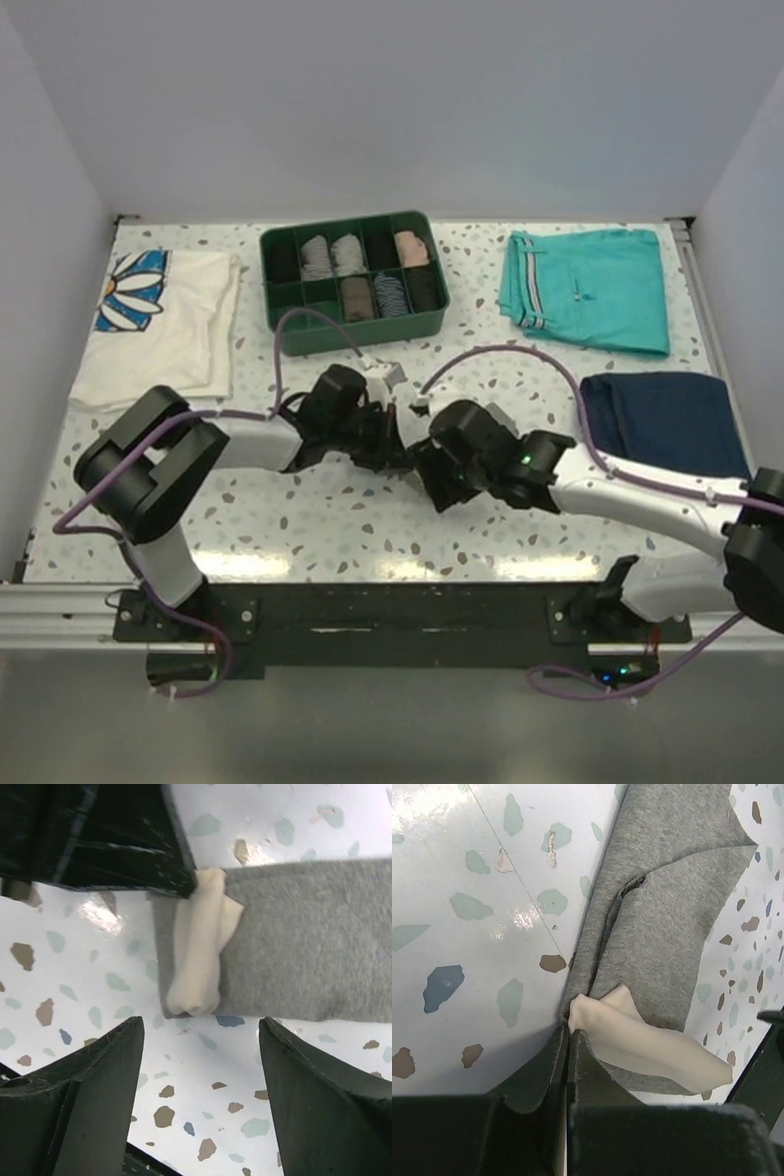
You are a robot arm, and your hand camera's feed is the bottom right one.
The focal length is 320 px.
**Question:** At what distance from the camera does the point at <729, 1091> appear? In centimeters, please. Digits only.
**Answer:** 28.1

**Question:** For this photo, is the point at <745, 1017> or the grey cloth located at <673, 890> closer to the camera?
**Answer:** grey cloth located at <673, 890>

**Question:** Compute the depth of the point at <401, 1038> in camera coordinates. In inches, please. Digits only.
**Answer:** 4.3

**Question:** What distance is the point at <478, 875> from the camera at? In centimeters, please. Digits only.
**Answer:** 11.6

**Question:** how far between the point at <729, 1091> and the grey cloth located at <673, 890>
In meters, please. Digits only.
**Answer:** 0.200

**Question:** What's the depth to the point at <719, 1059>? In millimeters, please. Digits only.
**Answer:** 156

